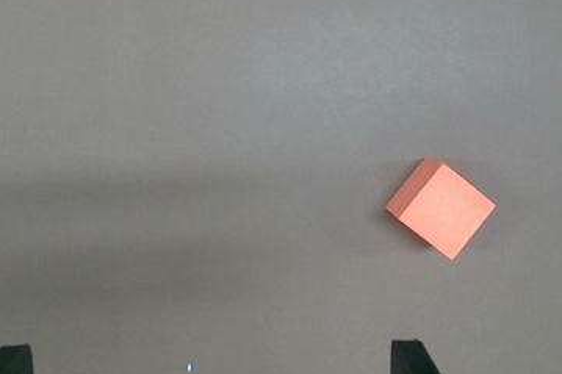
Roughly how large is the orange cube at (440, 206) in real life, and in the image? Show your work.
True size ≈ 7.5 cm
Endpoints: (406, 180), (474, 233)
Apparent size = sqrt((474 - 406)^2 + (233 - 180)^2) = 86 px
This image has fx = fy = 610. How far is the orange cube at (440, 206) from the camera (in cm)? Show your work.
Distance from the camera = focal length * true size / apparent size = 610 * 7.5 / 86 = 53.2 cm
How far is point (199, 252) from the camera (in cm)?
58.4
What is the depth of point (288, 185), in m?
0.58
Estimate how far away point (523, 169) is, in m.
0.57
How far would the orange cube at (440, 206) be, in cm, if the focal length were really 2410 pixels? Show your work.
Distance from the camera = focal length * true size / apparent size = 2410 * 7.5 / 86 = 210.2 cm
